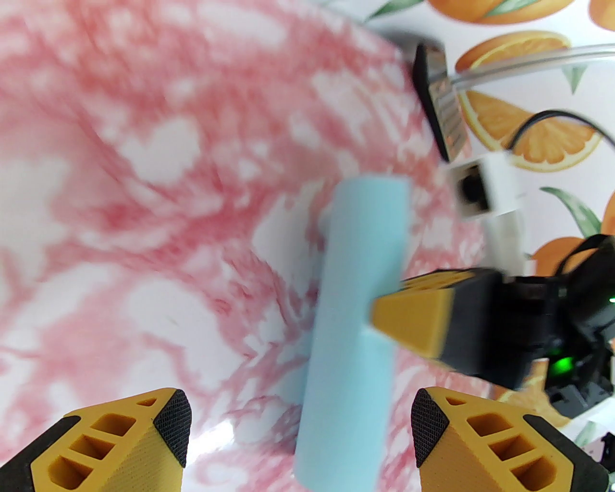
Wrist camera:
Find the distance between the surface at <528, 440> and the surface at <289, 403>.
187 mm

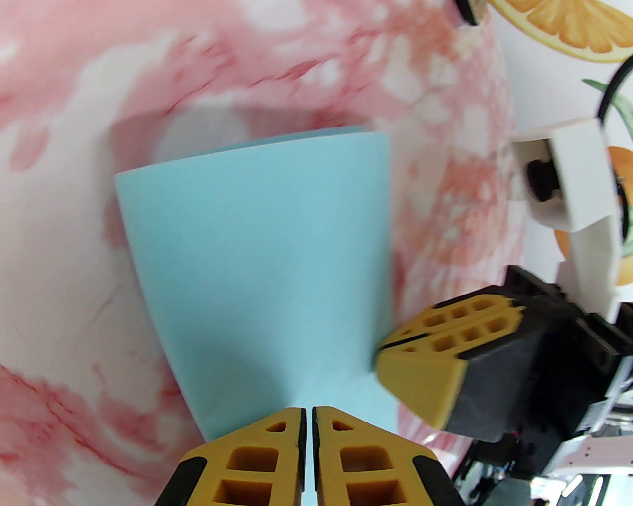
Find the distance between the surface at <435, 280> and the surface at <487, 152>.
153 mm

